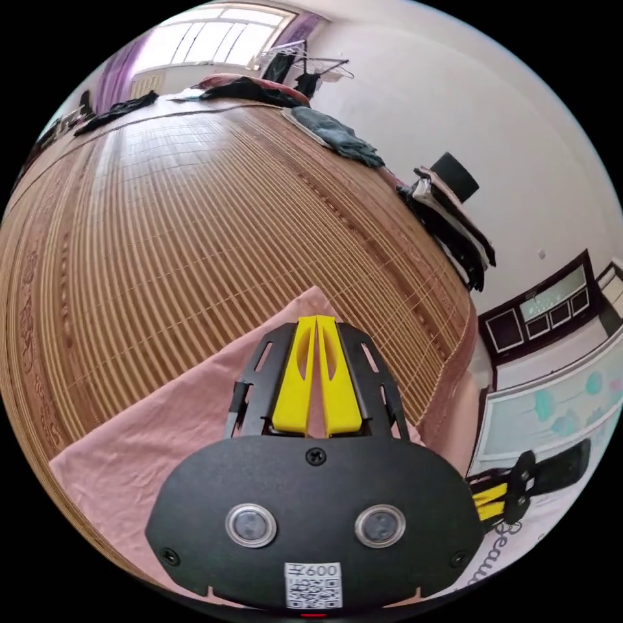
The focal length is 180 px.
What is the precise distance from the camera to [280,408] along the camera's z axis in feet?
0.222

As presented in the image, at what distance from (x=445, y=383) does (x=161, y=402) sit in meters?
0.495

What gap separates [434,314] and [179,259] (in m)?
0.510

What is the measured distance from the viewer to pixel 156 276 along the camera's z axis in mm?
170

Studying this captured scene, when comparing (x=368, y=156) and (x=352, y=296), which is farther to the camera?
(x=368, y=156)

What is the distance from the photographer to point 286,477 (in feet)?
0.129

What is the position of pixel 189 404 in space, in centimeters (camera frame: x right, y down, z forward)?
(-12.7, 8.7, 14.4)

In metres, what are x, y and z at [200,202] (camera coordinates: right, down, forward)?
(-0.191, -0.189, 0.231)

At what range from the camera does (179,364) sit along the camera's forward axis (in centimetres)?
15.6

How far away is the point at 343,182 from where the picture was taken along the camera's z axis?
17.14 inches

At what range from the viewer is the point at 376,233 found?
1.304ft

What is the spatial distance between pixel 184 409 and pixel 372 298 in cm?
31.3

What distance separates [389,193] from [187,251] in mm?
718

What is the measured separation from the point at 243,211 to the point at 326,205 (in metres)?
0.190

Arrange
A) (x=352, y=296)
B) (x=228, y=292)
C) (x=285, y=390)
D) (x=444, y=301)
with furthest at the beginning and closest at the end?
(x=444, y=301), (x=352, y=296), (x=228, y=292), (x=285, y=390)

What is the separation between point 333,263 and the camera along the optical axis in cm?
30.3

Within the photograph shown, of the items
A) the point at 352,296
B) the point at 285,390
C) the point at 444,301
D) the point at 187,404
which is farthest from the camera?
the point at 444,301

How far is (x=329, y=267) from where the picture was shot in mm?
294

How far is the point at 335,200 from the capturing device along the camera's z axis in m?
0.383

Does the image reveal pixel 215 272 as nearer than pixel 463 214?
Yes

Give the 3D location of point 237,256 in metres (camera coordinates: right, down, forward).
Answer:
(-0.108, -0.083, 0.229)

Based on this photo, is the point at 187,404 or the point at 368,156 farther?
the point at 368,156

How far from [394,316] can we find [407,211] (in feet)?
1.731
